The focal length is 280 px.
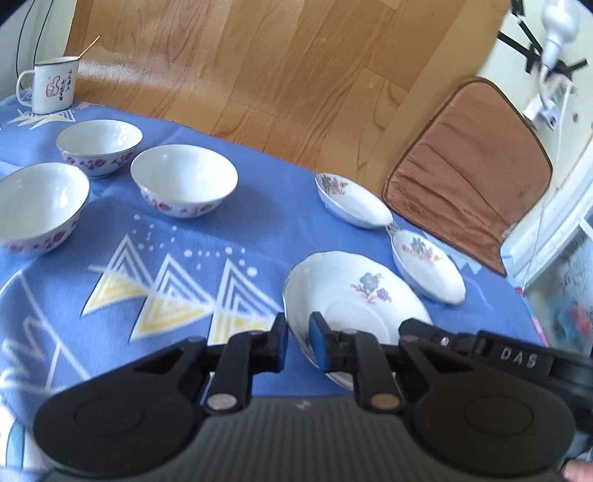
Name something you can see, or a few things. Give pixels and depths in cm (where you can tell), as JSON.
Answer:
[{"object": "brown cushion", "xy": [471, 167], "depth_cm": 44.4}, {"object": "enamel mug", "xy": [52, 85]}]

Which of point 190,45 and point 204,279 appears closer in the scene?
point 204,279

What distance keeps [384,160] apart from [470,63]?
257 millimetres

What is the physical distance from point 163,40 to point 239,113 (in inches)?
8.08

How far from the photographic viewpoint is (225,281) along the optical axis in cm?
19.2

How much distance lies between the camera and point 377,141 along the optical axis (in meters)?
0.450

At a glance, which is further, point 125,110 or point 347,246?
point 125,110

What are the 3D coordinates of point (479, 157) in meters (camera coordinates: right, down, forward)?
(0.336, -0.185, 0.426)

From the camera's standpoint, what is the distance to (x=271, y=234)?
253 mm

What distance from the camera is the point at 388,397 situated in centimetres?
5.9

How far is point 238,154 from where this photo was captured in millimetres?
360

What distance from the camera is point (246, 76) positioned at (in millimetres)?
375

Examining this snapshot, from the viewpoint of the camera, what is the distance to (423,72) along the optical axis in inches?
13.91

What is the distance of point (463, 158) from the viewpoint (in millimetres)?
434

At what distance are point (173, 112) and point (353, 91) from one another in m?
0.297

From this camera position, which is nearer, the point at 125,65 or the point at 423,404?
the point at 423,404

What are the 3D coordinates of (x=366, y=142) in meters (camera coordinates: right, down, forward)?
(0.112, -0.197, 0.452)

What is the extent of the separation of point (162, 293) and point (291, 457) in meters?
0.152
